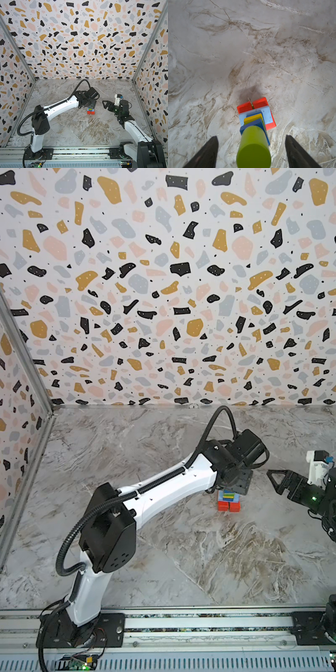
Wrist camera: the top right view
How far are the tips of the gripper jaws from the lime cylinder at 253,151? Estimated at 0.6 in.
